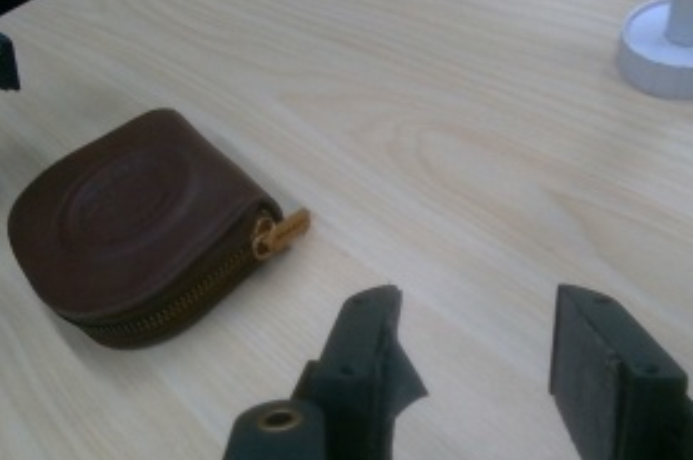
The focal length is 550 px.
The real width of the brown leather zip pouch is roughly 3 inches.
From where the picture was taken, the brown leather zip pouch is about 8 inches away.
